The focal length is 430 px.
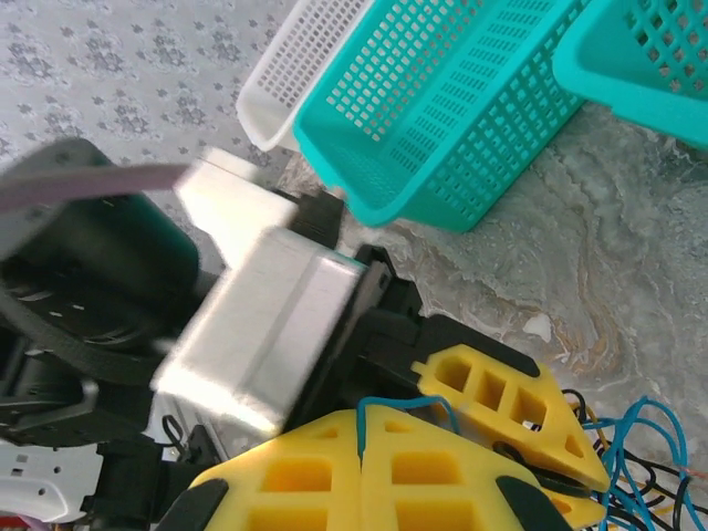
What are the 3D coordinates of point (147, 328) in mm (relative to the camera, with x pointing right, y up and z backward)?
(-73, -22, -152)

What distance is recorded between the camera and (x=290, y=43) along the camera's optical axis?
2.236 feet

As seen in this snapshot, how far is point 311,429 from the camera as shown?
0.263 ft

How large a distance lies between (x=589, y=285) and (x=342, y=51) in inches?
13.67

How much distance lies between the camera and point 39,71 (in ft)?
1.842

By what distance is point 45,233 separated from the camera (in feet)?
0.397

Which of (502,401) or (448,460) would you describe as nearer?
(448,460)

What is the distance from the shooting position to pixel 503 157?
0.329 metres

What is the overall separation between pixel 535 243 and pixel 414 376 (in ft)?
0.767

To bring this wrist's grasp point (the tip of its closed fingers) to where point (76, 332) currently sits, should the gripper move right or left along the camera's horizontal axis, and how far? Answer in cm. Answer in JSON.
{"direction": "left", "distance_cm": 9.6}

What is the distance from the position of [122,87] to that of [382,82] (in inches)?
15.39

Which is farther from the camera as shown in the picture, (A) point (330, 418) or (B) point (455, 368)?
(B) point (455, 368)

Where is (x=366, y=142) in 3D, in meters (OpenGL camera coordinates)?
(0.013, 0.145, -0.505)

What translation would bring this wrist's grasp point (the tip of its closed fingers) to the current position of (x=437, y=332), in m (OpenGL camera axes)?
(0.026, 0.014, -0.048)

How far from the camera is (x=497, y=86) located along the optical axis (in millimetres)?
268

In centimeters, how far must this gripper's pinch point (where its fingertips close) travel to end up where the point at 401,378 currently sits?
4.1

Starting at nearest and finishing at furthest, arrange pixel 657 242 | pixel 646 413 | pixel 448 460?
1. pixel 448 460
2. pixel 646 413
3. pixel 657 242

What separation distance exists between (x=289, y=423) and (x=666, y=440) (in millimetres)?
235

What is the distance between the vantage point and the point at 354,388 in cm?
13.6

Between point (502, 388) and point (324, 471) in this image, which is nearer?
point (324, 471)

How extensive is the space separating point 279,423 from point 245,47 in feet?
2.423

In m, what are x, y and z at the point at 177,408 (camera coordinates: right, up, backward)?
(-0.269, -0.216, -0.649)

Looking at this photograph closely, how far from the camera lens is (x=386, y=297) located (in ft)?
0.576

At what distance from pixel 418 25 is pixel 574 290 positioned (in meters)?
0.339

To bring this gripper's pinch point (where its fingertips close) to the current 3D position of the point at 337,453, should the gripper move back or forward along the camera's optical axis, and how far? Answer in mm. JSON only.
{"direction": "back", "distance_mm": 22}

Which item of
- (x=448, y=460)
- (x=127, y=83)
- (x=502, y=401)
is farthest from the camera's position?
(x=127, y=83)

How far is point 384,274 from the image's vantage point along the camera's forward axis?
16.9 centimetres
